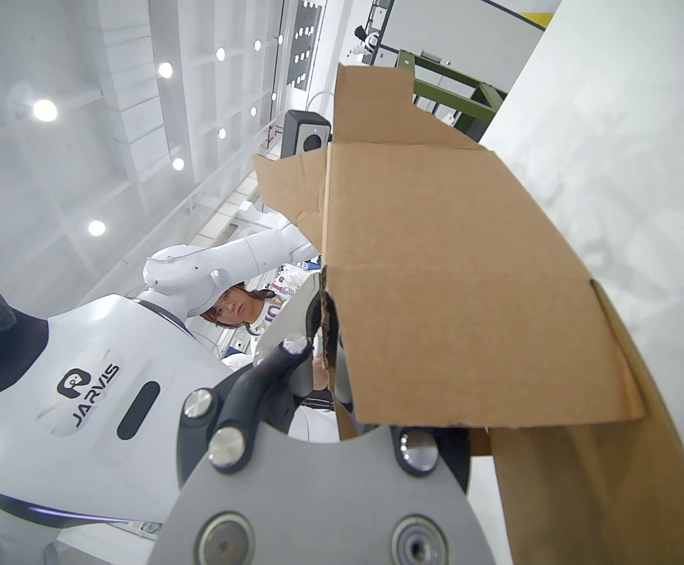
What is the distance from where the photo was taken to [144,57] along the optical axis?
11.744 ft

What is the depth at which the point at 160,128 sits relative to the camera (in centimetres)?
429.1

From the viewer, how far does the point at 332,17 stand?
5.087 metres

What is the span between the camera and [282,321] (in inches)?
3.89

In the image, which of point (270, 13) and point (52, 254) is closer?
point (52, 254)

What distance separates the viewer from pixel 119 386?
0.955 feet

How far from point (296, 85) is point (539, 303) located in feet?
25.291

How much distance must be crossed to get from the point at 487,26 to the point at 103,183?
517.2 centimetres

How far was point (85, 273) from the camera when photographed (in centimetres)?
381.6

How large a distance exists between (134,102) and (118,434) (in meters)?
5.274

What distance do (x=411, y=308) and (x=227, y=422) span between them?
54 millimetres

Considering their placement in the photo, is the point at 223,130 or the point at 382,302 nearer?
the point at 382,302

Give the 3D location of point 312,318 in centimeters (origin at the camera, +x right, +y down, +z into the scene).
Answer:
(-0.8, 1.9, 10.1)

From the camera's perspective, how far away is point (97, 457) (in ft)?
0.843

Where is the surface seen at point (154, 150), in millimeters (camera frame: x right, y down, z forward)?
(-3105, -2083, 4290)

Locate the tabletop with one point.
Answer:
[614,134]

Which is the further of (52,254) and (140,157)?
(140,157)

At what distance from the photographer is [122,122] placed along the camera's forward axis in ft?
12.059
